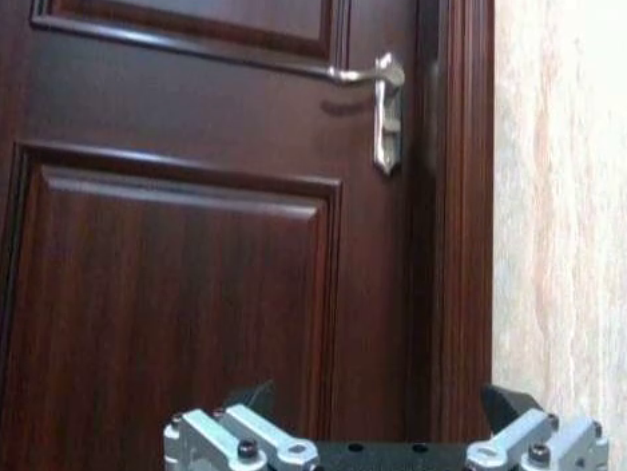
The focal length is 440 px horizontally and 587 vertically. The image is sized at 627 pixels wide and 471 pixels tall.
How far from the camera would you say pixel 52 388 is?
60.8 cm

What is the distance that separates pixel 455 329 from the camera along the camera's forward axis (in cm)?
55.0

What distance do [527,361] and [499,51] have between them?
1.106ft

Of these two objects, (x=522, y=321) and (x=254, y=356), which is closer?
(x=522, y=321)

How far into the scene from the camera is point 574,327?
22.88 inches

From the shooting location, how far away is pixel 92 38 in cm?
65.9

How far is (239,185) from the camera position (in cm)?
65.8

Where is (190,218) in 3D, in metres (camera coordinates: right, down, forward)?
(-0.173, -0.018, 0.647)

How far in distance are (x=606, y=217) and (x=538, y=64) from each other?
0.651 ft

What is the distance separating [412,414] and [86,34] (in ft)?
2.03

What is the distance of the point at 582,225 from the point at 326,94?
16.15 inches

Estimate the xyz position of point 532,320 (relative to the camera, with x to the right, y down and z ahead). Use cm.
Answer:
(30.6, 8.9, 57.7)

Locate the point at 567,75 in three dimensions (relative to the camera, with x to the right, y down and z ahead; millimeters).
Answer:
(386, -182, 628)

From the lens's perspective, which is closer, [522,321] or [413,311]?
[522,321]

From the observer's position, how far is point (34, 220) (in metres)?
0.62

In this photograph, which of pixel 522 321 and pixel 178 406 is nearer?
pixel 522 321

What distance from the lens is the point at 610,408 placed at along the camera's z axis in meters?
0.57

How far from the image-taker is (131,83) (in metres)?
0.66

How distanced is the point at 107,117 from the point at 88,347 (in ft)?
0.79

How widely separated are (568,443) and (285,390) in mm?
529

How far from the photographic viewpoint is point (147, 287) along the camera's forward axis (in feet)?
2.07
